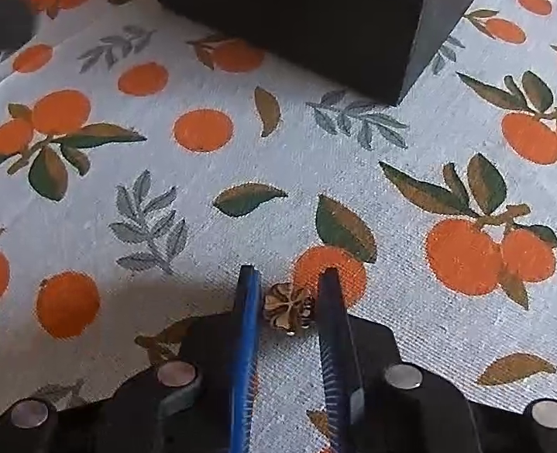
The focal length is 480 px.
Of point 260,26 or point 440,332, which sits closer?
point 440,332

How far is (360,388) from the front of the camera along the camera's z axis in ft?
0.265

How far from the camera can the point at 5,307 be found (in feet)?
0.419

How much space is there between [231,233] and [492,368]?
0.282 feet

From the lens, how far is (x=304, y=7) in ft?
0.515

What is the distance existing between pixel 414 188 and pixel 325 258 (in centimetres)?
4.0

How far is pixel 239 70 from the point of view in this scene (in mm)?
182

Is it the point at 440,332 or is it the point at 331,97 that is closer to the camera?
the point at 440,332

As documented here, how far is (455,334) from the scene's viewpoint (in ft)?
0.414

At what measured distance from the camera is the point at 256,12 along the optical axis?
173mm

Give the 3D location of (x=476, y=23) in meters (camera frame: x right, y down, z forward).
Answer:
(0.098, -0.097, 0.205)

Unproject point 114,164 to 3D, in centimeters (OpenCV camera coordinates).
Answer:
(-5.6, -2.0, 15.6)

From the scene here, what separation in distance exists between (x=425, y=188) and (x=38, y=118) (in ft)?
0.483

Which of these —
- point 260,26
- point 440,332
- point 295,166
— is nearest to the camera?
point 440,332

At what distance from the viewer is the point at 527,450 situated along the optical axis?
66mm

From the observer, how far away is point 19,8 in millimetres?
105

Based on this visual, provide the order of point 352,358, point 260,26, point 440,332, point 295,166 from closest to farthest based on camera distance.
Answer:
point 352,358
point 440,332
point 295,166
point 260,26

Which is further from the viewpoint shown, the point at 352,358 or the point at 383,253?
the point at 383,253

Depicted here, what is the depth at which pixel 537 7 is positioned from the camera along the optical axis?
0.216 m

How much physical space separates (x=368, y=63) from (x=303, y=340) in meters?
0.098

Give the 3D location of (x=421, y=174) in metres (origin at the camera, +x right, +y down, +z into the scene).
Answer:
(0.048, -0.017, 0.155)

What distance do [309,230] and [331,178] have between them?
0.022 m

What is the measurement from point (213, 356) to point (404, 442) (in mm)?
39
